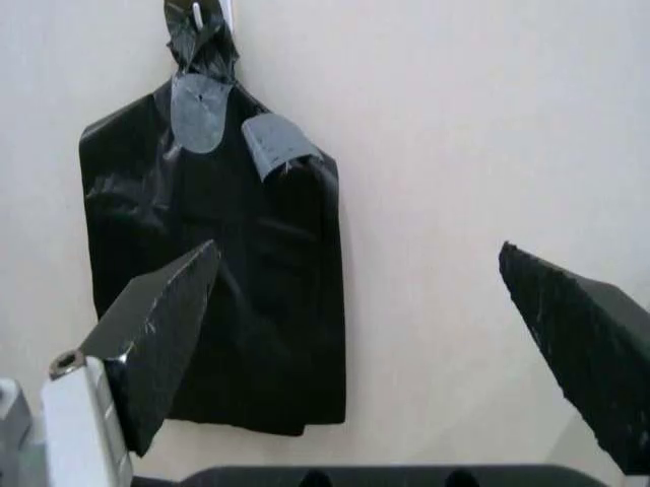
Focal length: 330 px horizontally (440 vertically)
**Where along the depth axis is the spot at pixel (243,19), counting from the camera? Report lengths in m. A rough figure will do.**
approx. 0.39 m

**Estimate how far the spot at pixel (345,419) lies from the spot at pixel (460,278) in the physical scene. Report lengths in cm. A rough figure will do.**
approx. 24 cm

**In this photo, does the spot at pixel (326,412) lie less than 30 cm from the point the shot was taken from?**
no

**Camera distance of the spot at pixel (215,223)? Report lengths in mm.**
approx. 401 mm

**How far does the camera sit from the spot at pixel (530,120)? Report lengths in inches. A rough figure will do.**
approx. 15 in

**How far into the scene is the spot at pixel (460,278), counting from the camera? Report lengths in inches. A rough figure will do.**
approx. 17 in

